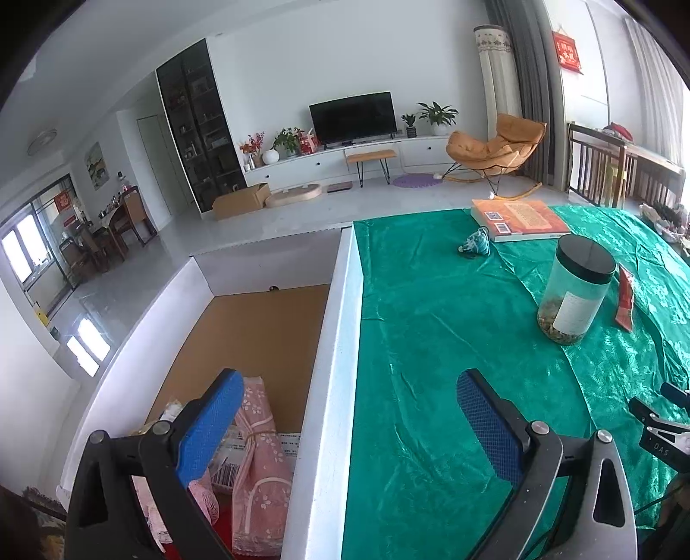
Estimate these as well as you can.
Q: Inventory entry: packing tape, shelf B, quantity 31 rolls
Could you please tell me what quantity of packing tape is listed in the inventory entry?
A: 31 rolls
Q: Range to the spot at (204, 295)?
A: roughly 43 centimetres
Q: What's the range from the camera to the dark television at pixel (352, 117)?
A: roughly 233 centimetres
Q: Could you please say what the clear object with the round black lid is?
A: A jar
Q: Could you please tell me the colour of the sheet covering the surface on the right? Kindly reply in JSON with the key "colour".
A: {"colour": "green"}
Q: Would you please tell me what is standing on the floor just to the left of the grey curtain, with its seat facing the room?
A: A rocking chair
